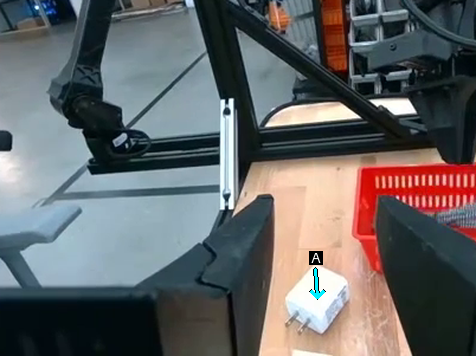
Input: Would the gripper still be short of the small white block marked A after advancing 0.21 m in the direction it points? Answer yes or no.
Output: no
